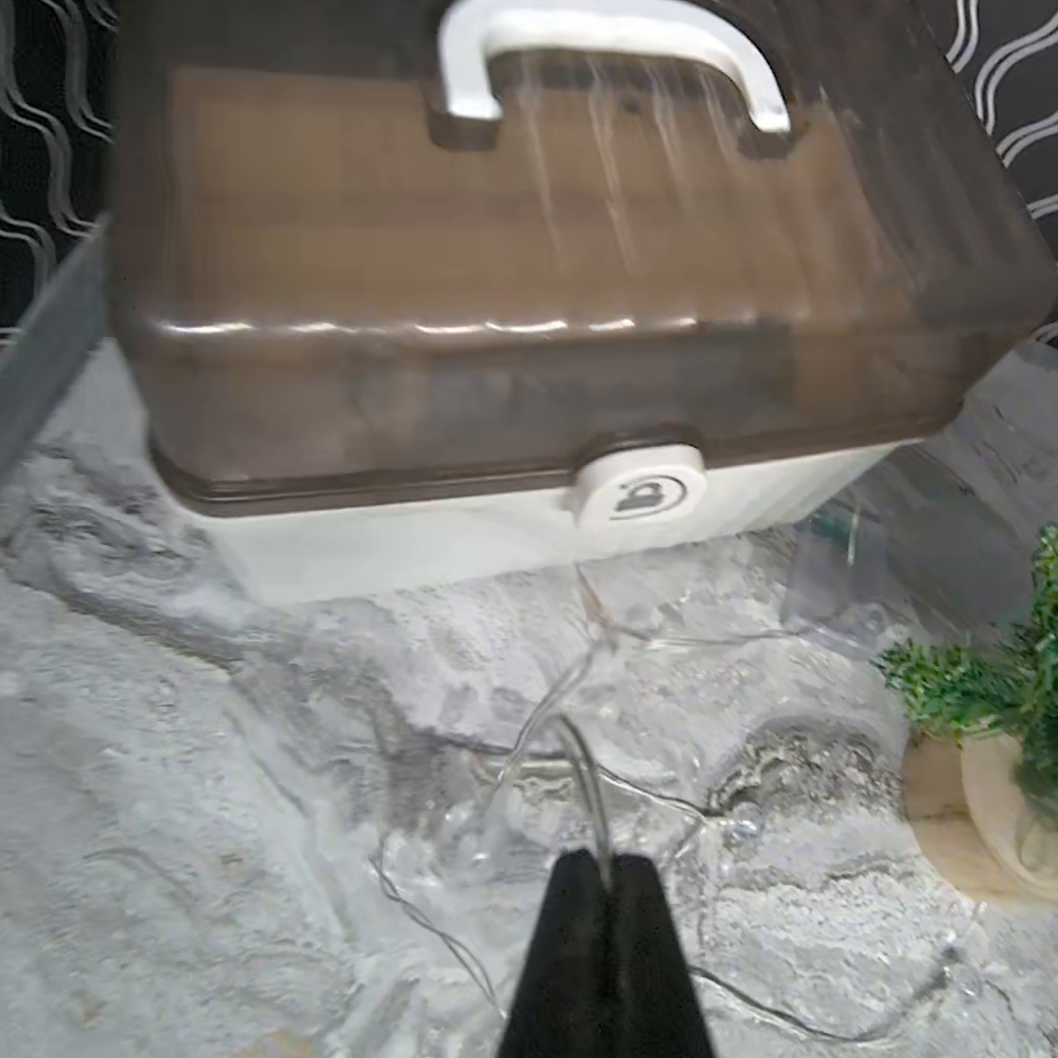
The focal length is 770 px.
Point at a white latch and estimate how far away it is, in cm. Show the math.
Location: (635, 485)
Endpoints: (573, 495), (705, 477)
Span in the image = √((705 − 573)² + (495 − 477)²) = 133 px
Physical span ≈ 4.9 cm
Depth = focal length × physical span / span in the image = 770 × 4.9 / 133 = 28.4 cm
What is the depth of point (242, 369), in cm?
19.9
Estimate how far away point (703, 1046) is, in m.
0.07
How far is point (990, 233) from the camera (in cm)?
28.6
